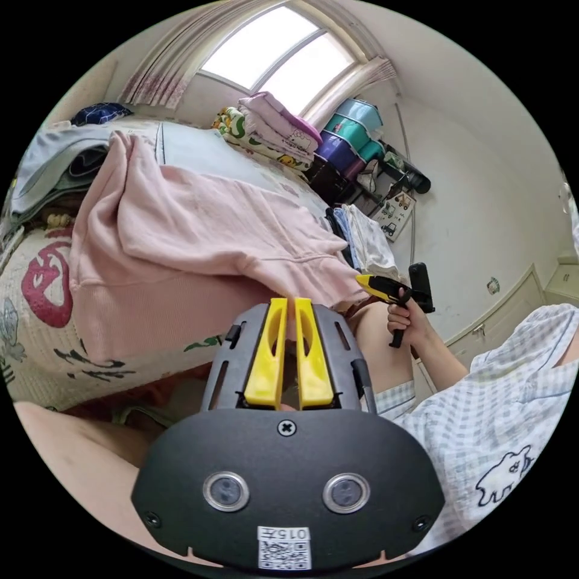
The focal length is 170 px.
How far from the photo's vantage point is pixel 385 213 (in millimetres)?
2129

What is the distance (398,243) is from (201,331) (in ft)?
9.417

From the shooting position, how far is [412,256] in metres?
2.145

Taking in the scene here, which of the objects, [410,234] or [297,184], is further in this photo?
[410,234]

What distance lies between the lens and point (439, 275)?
188.3cm

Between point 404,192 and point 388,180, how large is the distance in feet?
1.089

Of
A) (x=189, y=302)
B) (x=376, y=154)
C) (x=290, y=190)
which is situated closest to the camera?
(x=189, y=302)

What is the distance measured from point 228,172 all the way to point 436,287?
108.70 inches

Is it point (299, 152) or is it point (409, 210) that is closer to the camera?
point (299, 152)

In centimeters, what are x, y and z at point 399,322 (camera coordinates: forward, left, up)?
(31.9, -23.4, -5.8)

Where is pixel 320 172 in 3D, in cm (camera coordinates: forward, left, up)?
(187.0, -39.1, 161.8)

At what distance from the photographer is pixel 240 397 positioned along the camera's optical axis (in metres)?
0.062

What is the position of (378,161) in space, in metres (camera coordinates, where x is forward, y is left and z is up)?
(1.855, -1.307, 1.998)

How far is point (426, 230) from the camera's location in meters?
1.938

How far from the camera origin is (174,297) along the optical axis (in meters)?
0.185

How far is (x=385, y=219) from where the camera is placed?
7.111 ft

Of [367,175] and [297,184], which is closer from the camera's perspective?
[297,184]

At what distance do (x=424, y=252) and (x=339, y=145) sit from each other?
1.910 meters

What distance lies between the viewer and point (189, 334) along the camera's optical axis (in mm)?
183

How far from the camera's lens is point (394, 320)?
0.325 meters

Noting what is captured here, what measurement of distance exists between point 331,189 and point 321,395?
2.733 m

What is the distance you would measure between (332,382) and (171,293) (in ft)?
0.687

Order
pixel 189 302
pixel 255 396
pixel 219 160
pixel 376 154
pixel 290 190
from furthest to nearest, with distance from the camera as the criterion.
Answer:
pixel 376 154, pixel 290 190, pixel 219 160, pixel 189 302, pixel 255 396
